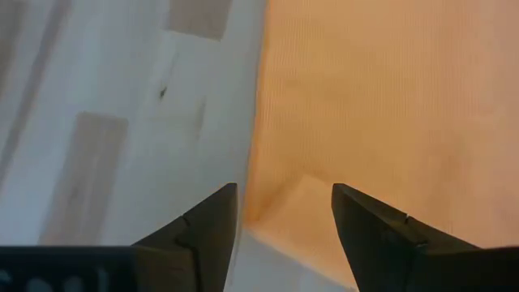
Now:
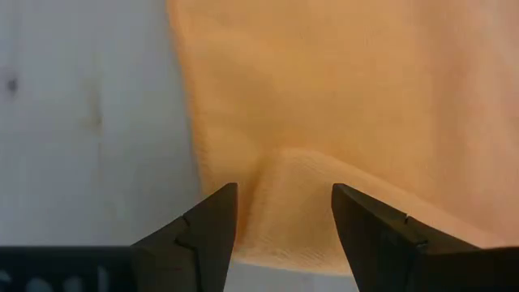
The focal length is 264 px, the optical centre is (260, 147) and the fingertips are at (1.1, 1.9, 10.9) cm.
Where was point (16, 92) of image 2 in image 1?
[163, 97]
